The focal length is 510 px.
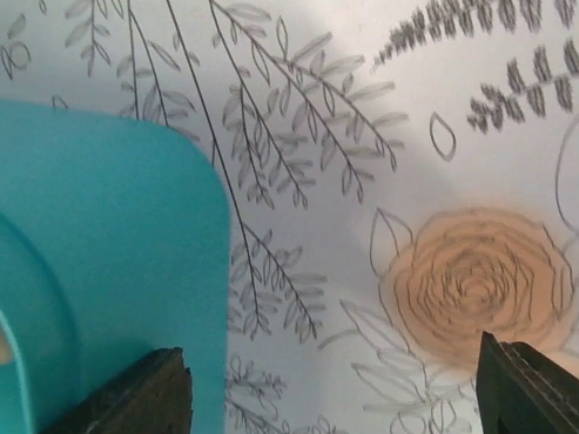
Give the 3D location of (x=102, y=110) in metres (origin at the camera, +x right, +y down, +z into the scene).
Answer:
(-0.044, -0.025, 0.122)

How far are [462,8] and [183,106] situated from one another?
6.3 cm

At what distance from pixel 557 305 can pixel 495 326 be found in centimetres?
1.4

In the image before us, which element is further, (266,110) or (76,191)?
(266,110)

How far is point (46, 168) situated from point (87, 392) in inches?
1.45

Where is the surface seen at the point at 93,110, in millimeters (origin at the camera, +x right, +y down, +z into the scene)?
(-46, -25, 123)

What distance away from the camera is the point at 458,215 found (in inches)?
4.10

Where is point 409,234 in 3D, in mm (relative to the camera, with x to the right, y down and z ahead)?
(26, 4, 109)

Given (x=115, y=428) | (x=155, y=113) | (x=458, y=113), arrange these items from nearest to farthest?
(x=115, y=428), (x=458, y=113), (x=155, y=113)

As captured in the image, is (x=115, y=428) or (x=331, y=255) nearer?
(x=115, y=428)

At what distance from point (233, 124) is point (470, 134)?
0.168 feet

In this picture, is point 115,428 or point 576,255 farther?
point 576,255

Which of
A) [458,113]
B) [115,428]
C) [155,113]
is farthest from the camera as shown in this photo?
[155,113]

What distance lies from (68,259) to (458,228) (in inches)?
2.91

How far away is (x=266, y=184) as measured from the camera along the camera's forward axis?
116mm

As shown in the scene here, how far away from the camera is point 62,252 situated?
0.077m

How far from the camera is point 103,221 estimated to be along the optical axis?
86mm

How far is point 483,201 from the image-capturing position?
10.2 cm

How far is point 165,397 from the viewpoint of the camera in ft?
0.292

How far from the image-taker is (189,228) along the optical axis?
0.349 ft

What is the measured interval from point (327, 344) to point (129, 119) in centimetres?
7.1

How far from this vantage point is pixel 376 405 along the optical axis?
127 mm

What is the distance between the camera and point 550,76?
0.295 feet
